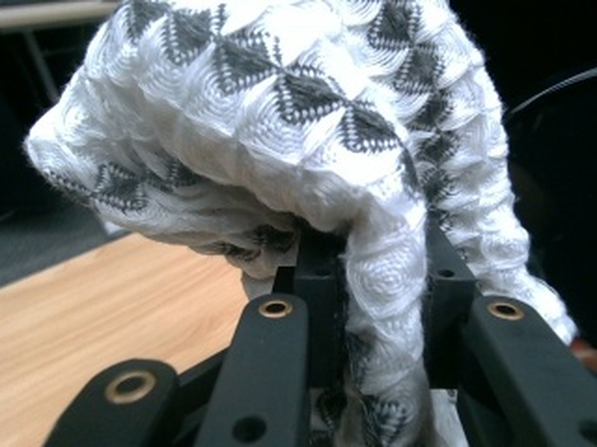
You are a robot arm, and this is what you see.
**Question:** What's the distance from my viewpoint to pixel <71, 313> in centimeters?
**Answer:** 37.3

**Question:** Kindly provide the distance between pixel <381, 224> and pixel <284, 49>. (in centimeters)
**Answer:** 3.4

**Question:** how far away is pixel <569, 386> from the camera in this shot
(in centimeters)
**Answer:** 5.0

**Question:** Where along the depth axis is pixel <409, 406>, counting from the camera in centimeters?
**Answer:** 7.5

**Question:** If I'm looking through this camera, how far away is pixel <137, 427> in centimeters?
**Answer:** 5.2

**Question:** At what distance from the camera does pixel <407, 285> appear in centimeters?
**Answer:** 7.1

**Question:** For this image, determine the depth of pixel <381, 224>. (in centimeters)
**Answer:** 6.9

**Question:** how far away is pixel <284, 49> from the camera in this shot
(in centimeters)
**Answer:** 6.8

